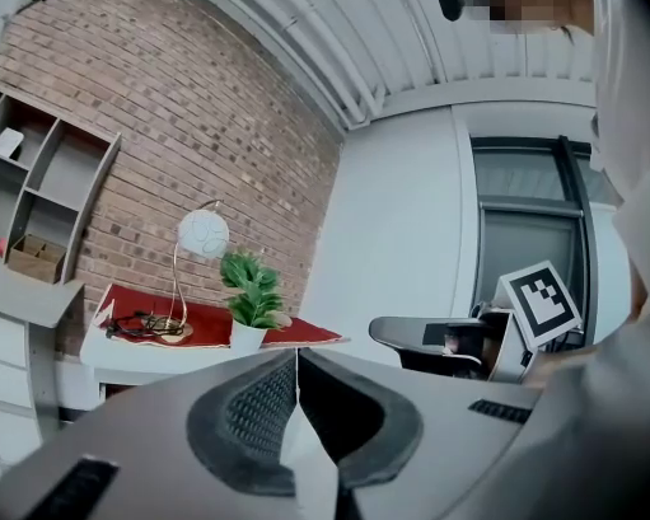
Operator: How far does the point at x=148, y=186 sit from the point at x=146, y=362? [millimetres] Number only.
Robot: 764
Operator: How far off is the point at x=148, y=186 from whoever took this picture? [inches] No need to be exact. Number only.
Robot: 24
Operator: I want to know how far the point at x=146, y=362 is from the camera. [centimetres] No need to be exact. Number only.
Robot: 26
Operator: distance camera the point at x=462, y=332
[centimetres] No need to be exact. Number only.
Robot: 14
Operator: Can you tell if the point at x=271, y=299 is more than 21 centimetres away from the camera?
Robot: Yes
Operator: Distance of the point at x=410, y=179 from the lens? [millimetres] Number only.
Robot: 1369
